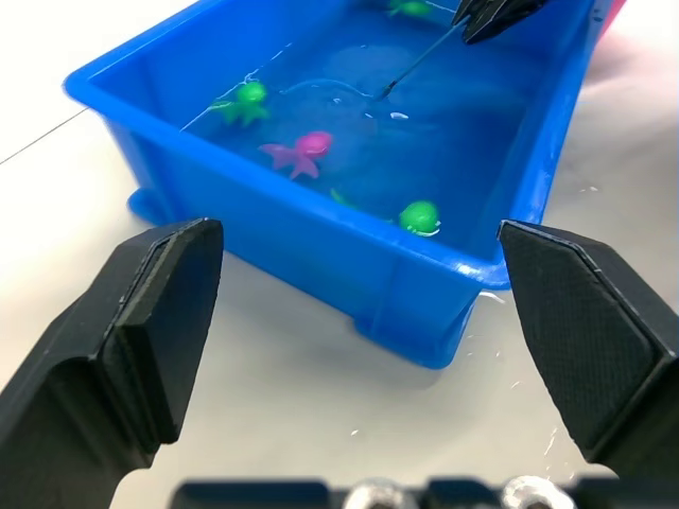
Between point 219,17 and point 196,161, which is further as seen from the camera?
point 219,17

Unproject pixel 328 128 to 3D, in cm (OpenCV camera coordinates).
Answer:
(-0.6, -7.8, 25.5)

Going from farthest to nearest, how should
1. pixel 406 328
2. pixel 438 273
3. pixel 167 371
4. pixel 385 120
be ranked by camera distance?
1. pixel 385 120
2. pixel 406 328
3. pixel 438 273
4. pixel 167 371

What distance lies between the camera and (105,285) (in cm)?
6.3

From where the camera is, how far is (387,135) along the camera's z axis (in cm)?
25.5

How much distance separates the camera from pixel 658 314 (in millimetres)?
59

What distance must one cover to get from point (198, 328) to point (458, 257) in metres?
0.085

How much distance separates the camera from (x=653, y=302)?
2.40 inches

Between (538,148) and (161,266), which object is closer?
(161,266)

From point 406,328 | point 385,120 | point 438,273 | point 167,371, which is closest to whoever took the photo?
point 167,371

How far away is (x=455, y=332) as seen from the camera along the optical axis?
0.177 metres

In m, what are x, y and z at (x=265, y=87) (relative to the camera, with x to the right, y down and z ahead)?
(-0.047, -0.110, 0.271)

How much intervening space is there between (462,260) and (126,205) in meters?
0.191

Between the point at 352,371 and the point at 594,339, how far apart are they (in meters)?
0.135

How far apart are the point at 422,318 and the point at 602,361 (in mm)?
109

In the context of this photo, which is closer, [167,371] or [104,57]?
[167,371]

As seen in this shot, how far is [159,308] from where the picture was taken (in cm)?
6.1

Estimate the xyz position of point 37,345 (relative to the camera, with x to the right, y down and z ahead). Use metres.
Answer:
(-0.041, 0.012, 0.056)

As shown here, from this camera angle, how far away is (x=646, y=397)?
2.26 inches

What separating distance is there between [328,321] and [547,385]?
0.429 ft

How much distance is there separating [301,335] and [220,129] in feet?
0.445

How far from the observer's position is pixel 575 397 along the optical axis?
7.1 cm

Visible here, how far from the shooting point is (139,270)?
6.6cm
